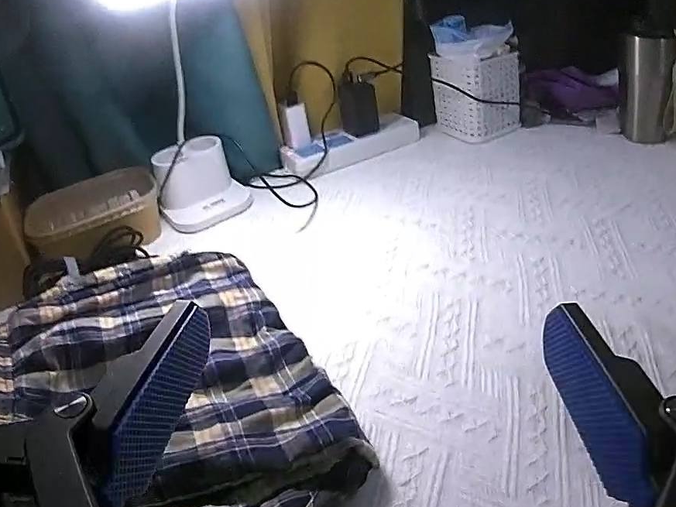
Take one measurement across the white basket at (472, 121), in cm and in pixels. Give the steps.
Physical size ≈ 12.0 cm
Edges: (434, 98), (519, 96)
Apparent size = √((519 − 434)² + (98 − 96)²) = 85 px
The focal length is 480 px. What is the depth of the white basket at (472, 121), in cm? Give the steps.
Depth = focal length × physical size ÷ apparent size = 480 × 12.0 ÷ 85 = 67.8 cm
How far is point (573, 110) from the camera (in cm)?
67.0
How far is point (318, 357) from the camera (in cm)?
33.7
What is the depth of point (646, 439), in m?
0.062
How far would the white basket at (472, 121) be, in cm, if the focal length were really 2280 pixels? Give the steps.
Depth = focal length × physical size ÷ apparent size = 2280 × 12.0 ÷ 85 = 321.9 cm
